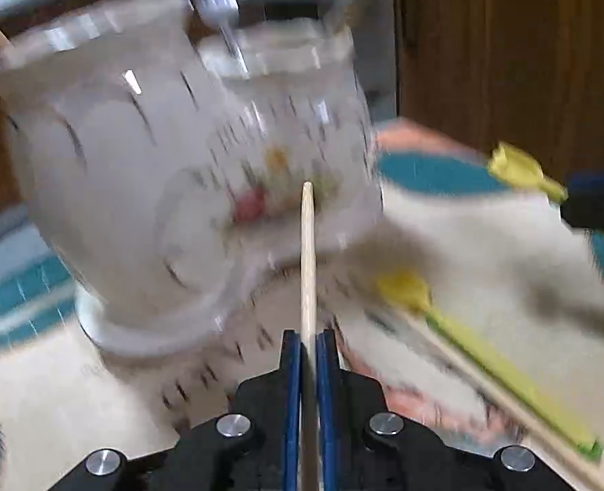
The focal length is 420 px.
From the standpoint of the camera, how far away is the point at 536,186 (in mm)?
163

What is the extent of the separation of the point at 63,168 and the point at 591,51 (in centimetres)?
57.7

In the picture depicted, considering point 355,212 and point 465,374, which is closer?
point 465,374

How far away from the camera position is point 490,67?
54.0cm

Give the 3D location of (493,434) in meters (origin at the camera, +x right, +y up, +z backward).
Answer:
(0.078, -0.077, -0.144)

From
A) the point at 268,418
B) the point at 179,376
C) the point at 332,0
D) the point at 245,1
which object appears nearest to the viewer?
the point at 268,418

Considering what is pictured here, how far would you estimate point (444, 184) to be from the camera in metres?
0.287

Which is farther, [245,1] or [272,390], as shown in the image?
[245,1]

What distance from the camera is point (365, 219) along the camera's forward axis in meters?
0.231

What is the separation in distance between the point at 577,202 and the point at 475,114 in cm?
52.4

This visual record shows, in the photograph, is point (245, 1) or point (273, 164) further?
point (245, 1)

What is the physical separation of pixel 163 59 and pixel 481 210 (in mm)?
217

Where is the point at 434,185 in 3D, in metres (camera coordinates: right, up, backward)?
(0.095, 0.043, -0.288)

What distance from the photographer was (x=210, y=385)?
0.595ft

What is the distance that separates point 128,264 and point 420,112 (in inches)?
26.07

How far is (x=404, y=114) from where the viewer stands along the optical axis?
28.67 inches

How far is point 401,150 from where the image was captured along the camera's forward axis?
1.084 feet

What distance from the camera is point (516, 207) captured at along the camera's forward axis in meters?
0.257

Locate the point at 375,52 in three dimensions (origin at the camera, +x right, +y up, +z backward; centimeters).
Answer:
(13.5, 35.6, -70.3)

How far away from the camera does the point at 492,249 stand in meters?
0.231

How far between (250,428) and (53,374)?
16.6 cm

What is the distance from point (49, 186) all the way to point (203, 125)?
0.198ft

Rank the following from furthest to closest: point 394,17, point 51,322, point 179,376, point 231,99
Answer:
point 394,17, point 51,322, point 179,376, point 231,99
